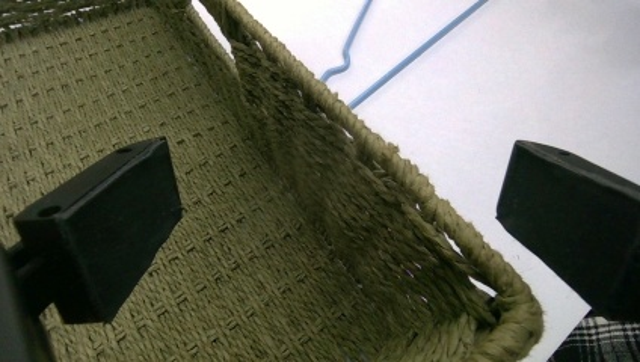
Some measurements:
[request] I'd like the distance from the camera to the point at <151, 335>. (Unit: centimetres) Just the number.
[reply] 16.8
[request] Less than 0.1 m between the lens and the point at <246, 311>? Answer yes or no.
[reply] no
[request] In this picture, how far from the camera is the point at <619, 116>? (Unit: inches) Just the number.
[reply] 11.5
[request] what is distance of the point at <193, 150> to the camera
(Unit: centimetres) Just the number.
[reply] 23.0
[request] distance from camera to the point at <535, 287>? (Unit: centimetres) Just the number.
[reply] 20.2
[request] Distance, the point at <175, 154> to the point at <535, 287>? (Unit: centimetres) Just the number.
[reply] 24.9
